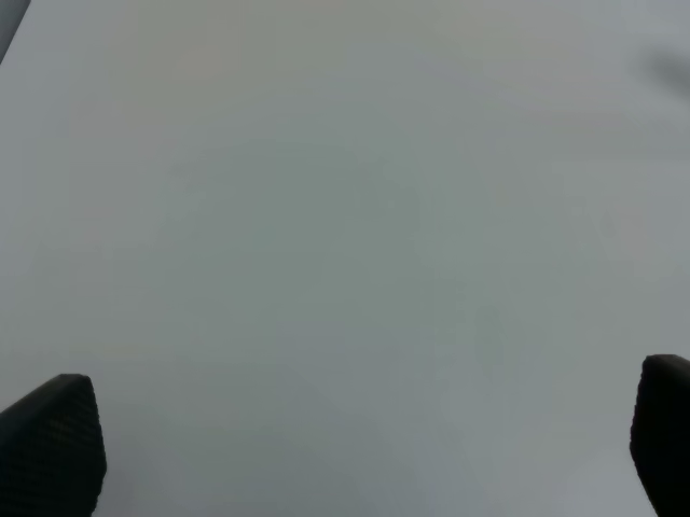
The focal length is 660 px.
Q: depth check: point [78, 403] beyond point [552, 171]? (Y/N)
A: N
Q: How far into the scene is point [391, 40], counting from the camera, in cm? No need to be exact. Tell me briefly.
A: About 54 centimetres.
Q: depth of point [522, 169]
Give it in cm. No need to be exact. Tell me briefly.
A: 47 centimetres.
